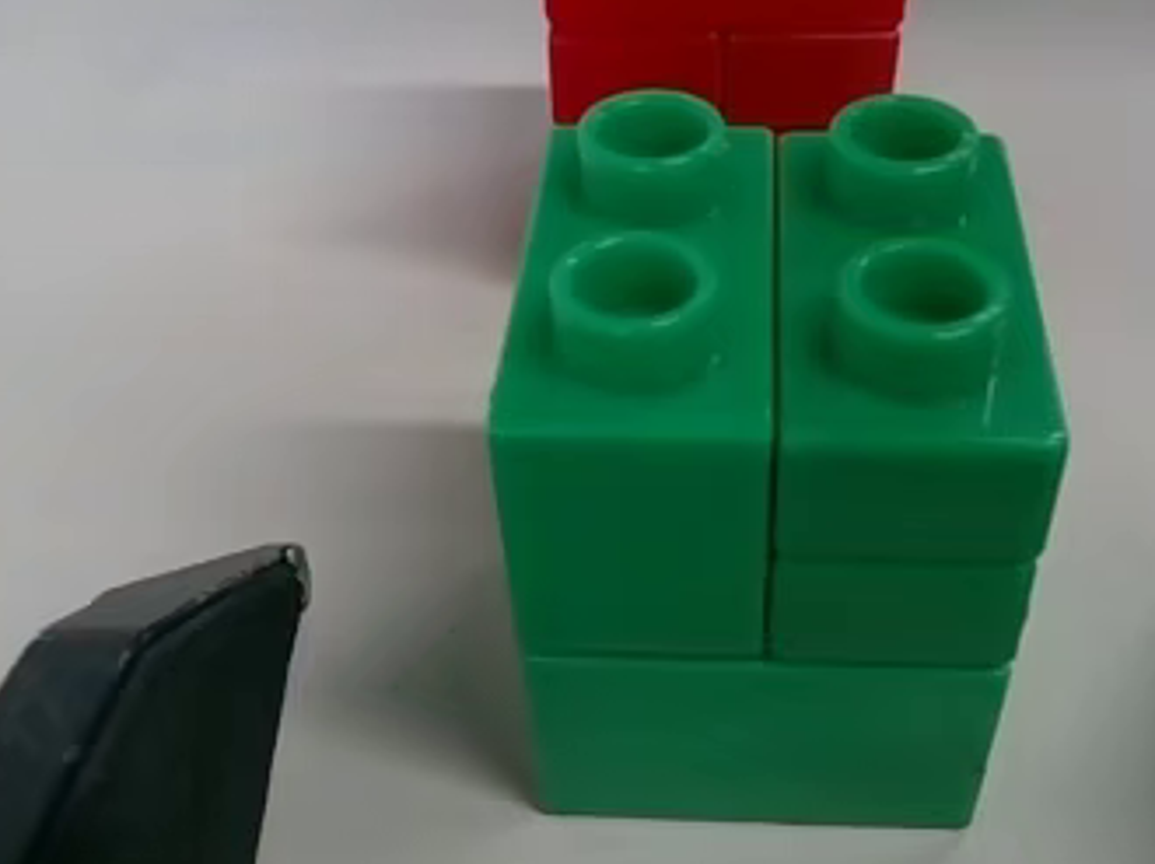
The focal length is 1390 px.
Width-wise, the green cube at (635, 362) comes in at 1.5 cm.
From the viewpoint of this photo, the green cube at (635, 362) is 7.6 cm away.
